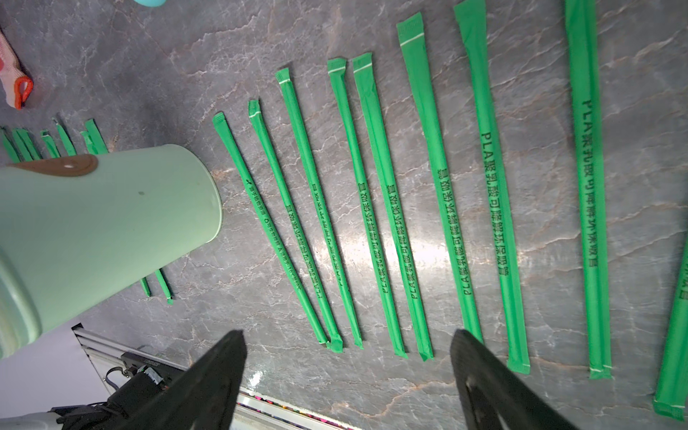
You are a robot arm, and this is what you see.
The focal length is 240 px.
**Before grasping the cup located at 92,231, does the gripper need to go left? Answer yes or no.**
Yes

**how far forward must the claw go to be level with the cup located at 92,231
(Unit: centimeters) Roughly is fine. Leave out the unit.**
7

